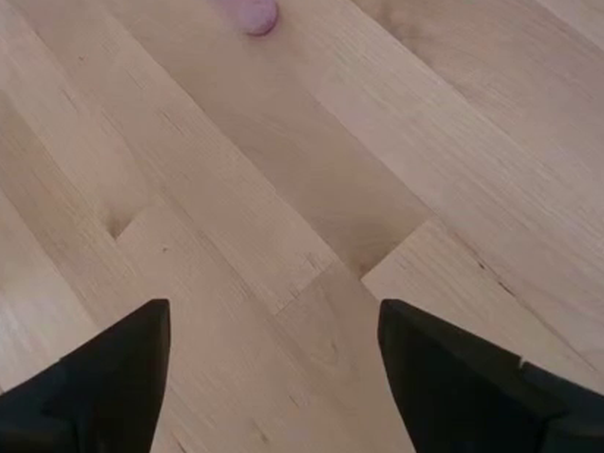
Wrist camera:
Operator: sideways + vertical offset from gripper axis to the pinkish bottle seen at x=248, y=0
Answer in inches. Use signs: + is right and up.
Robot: [-0.2, 3.2]
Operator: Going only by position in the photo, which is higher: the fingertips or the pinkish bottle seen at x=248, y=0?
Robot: the pinkish bottle seen at x=248, y=0
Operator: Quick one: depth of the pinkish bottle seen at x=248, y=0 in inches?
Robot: 8.8
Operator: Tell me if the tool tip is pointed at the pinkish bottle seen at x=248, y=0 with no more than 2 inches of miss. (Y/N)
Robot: N
